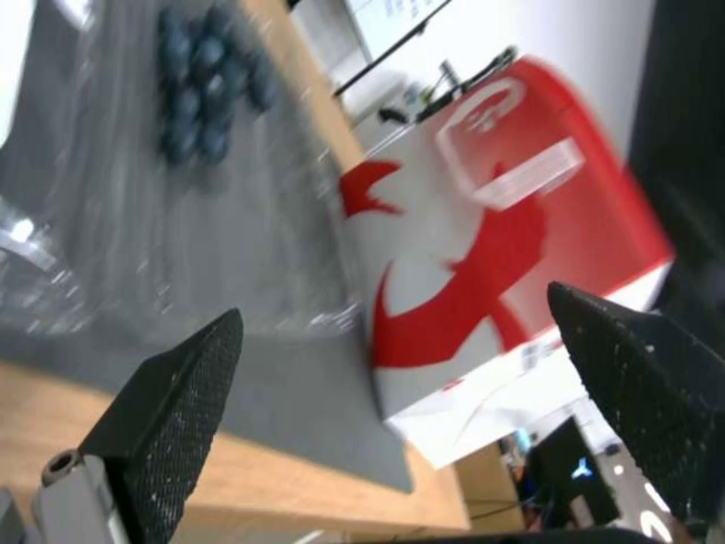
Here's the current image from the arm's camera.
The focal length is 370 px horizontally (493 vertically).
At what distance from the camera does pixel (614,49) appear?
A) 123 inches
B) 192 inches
A
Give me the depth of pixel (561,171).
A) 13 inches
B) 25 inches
A
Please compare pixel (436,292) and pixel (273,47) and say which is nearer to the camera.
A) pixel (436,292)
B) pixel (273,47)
A
